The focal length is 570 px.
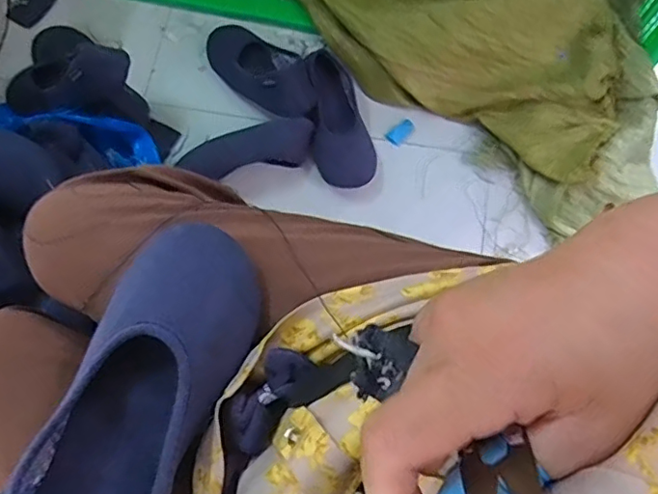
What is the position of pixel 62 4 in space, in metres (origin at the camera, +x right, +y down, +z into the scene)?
(-0.491, -0.447, 1.047)

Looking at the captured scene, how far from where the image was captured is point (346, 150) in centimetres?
91.3

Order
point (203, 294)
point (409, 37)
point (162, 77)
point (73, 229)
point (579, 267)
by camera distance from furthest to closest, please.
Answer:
point (162, 77), point (409, 37), point (73, 229), point (203, 294), point (579, 267)

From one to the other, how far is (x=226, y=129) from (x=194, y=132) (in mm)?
56

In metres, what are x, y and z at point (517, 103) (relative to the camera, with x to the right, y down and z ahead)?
(0.313, -0.238, 0.945)

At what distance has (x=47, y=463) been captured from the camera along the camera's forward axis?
348 millimetres

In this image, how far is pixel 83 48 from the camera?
0.838 metres

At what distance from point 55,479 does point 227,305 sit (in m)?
0.144

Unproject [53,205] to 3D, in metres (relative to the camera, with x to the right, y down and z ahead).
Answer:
(-0.209, -0.032, 0.432)

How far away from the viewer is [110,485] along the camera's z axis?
336mm

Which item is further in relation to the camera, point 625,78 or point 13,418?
point 625,78

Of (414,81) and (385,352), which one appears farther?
(414,81)

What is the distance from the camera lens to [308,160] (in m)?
0.958

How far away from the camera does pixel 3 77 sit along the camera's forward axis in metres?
1.040

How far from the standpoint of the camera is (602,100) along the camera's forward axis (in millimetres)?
941

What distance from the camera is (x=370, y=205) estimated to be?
3.067ft

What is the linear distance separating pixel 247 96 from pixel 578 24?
556mm

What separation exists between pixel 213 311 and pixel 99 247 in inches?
4.55

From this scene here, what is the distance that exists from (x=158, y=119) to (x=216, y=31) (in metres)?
0.200

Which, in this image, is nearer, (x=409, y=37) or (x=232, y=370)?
(x=232, y=370)

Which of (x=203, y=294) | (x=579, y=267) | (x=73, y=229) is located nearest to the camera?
(x=579, y=267)

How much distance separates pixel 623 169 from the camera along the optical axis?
91.7cm

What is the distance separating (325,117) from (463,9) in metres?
0.270
